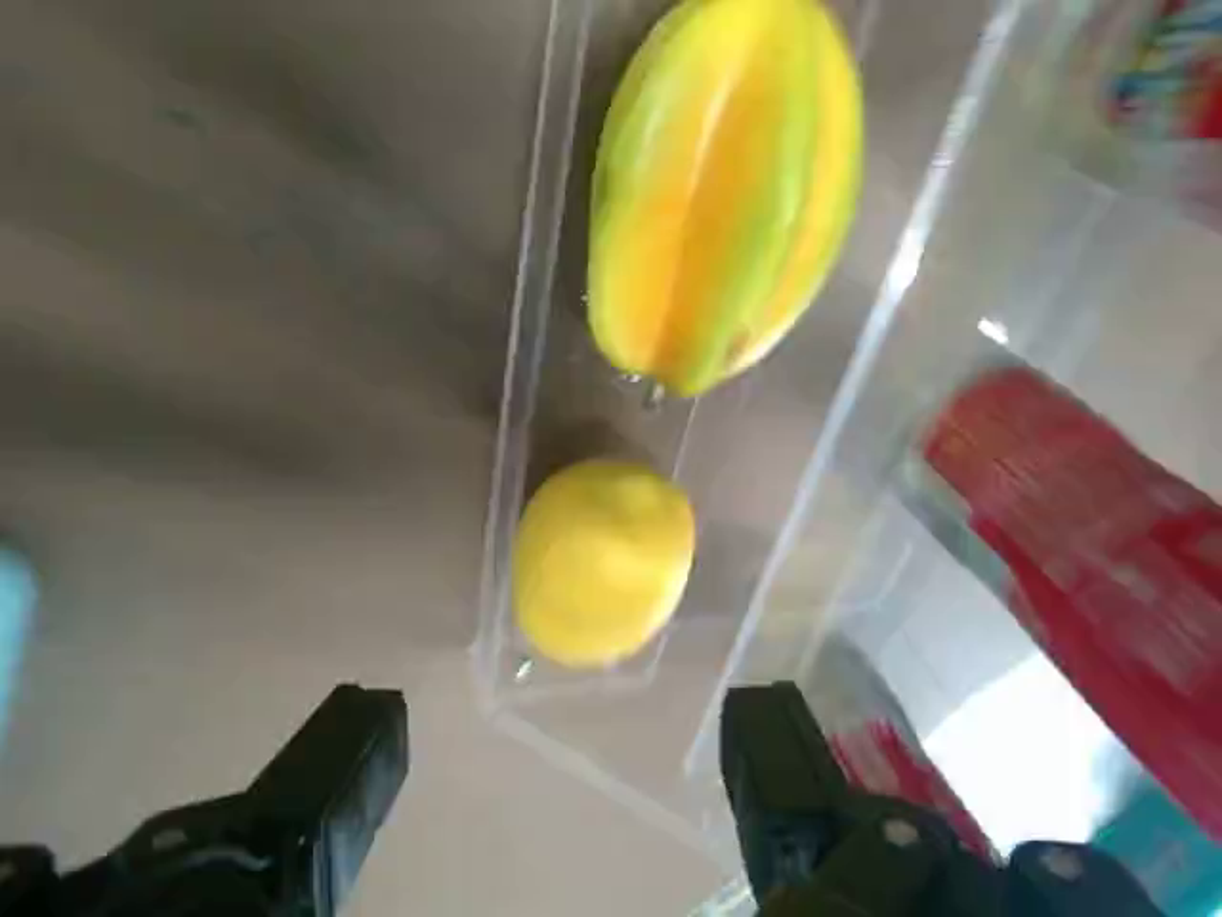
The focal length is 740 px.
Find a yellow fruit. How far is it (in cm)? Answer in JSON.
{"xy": [602, 558], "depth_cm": 24.7}
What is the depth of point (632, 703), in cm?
39.4
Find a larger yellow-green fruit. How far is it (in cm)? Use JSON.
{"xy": [724, 188], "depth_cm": 17.4}
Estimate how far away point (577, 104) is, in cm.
20.6
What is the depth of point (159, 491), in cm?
23.9
